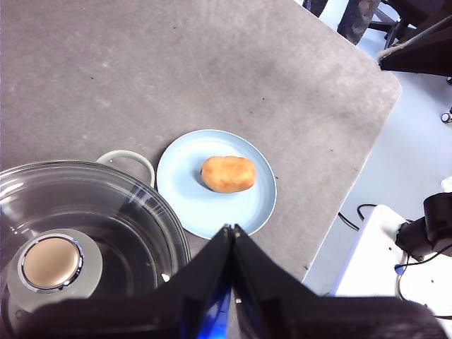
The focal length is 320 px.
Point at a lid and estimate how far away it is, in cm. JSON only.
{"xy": [78, 234], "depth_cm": 28.6}
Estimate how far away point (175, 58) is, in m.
0.66
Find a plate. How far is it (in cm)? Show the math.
Pixel: (191, 205)
Edges: (183, 135), (253, 233)
Size in pixels = √((253 − 183)² + (233 − 135)²) = 120 px
True size ≈ 20.6 cm
Depth = focal length × true size / size in pixels = 320 × 20.6 / 120 = 54.9 cm
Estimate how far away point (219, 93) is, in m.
0.65
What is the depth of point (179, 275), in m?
0.09
